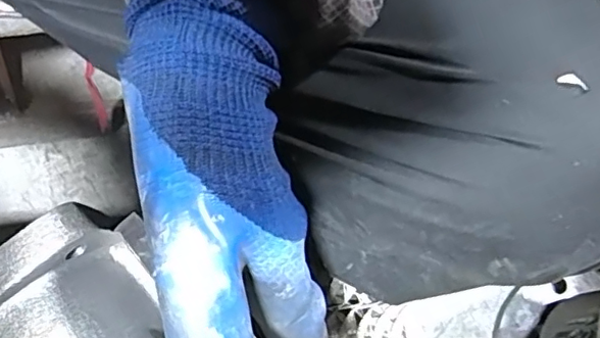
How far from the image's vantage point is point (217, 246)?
0.18 meters

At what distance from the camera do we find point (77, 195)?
0.60 m

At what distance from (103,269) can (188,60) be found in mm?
127

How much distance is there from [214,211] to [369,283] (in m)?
0.12

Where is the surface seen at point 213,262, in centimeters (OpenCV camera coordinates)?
(-2.8, 3.0, 17.9)

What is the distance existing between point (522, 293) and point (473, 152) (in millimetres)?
417

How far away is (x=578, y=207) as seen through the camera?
0.21m

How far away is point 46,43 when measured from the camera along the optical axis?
2.146 ft

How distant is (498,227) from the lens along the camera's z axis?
0.725ft

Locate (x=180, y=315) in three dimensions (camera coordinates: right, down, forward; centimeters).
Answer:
(-3.9, 4.7, 17.7)

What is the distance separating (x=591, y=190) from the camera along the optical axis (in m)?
0.21

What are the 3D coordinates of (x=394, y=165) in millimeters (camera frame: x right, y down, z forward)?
(37, 0, 233)

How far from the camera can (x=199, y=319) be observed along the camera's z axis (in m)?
0.18

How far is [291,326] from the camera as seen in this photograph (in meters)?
0.23

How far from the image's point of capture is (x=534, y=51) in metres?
0.22

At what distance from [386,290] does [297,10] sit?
0.455 feet

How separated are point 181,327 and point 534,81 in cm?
14.9

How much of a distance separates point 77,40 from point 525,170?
0.26 m
